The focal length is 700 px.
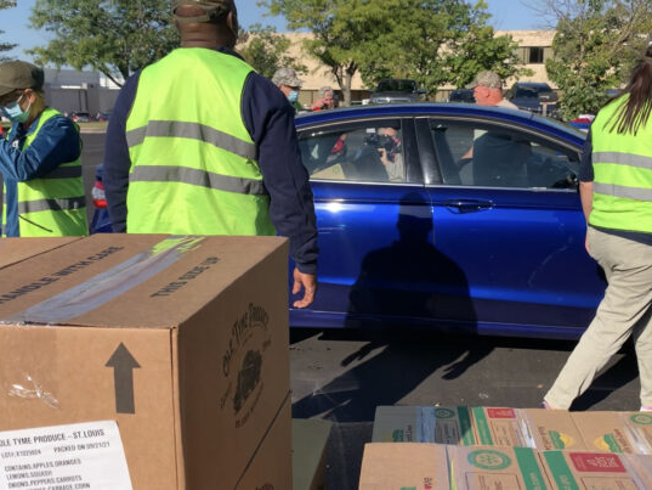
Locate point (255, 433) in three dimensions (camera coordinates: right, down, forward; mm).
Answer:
(-152, 405, 1504)

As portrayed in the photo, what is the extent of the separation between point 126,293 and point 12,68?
8.52 ft

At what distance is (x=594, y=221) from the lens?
3262mm

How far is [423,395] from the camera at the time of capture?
378 cm

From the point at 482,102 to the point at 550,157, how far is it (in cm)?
276

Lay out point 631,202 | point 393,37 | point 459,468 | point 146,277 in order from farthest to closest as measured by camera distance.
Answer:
point 393,37, point 631,202, point 459,468, point 146,277

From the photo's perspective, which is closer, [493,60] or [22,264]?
[22,264]

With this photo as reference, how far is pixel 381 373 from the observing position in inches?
159

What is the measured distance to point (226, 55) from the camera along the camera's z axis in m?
2.32

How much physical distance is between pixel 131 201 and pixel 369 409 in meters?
1.86

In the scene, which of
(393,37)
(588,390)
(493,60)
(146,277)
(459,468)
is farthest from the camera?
(493,60)

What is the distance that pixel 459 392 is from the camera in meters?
3.81

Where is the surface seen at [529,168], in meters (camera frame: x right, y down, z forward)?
(1.18, -0.44, 4.04)

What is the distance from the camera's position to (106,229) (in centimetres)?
427

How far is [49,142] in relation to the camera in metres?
3.20

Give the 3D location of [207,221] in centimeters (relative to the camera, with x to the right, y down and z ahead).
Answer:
(-38, -7, 224)

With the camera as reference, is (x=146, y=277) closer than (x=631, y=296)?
Yes

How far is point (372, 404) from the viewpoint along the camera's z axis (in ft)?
12.1

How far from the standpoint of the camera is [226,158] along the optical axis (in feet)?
7.33

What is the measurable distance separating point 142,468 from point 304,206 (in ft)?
4.14

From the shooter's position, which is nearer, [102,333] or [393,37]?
[102,333]

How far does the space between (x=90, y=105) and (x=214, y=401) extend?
2632 inches

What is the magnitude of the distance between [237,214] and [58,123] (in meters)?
1.52
